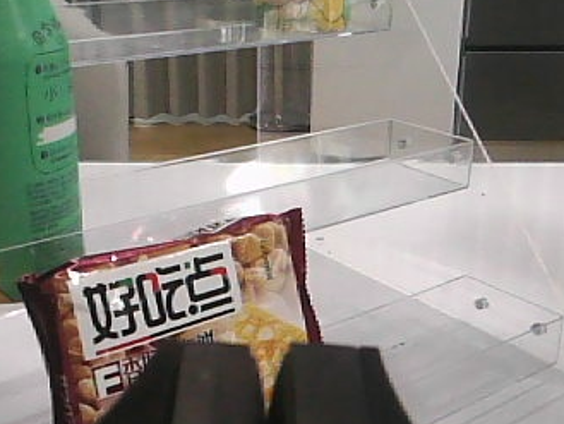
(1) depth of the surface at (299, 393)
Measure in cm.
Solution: It's 9.8 cm away.
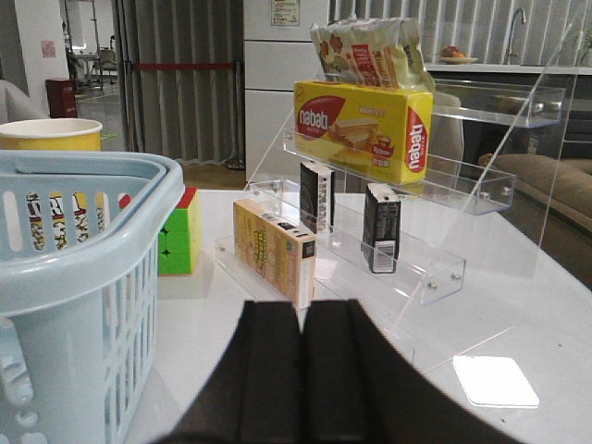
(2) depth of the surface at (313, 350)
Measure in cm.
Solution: It's 9.3 cm away.
